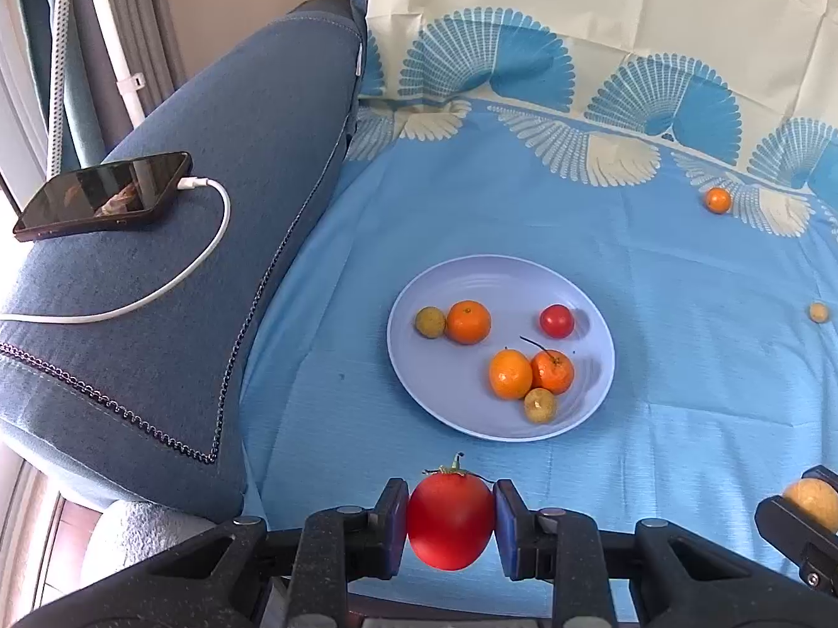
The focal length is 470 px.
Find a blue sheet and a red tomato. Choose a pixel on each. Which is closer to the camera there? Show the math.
Blue sheet: pixel (730, 395), depth: about 40.6 cm
Red tomato: pixel (450, 511), depth: about 13.5 cm
Compare the depths: 13.5 < 40.6
Answer: red tomato
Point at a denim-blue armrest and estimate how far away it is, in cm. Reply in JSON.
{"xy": [124, 406], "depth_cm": 22.5}
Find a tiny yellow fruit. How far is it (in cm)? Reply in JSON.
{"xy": [429, 321], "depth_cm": 39.9}
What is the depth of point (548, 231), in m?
0.505
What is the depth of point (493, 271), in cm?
44.4
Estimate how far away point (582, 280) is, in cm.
47.2
